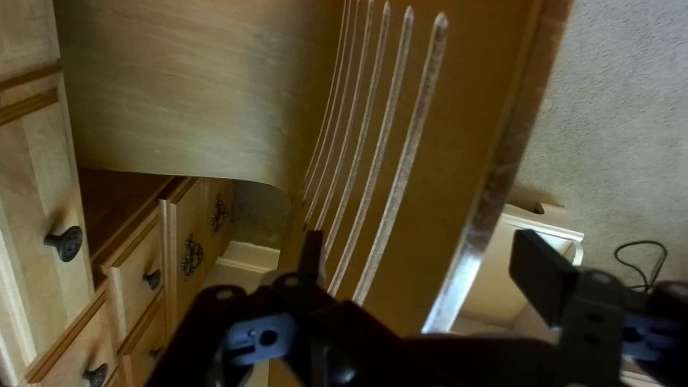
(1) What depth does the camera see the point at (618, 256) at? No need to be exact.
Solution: Roughly 43 inches.
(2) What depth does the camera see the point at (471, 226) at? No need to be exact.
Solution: Roughly 5 inches.
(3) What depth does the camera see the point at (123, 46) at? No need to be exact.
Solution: Roughly 19 inches.
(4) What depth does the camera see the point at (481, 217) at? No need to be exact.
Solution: Roughly 5 inches.
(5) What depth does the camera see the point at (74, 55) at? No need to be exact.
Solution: Roughly 20 inches.
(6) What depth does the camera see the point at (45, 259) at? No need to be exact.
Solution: Roughly 13 inches.
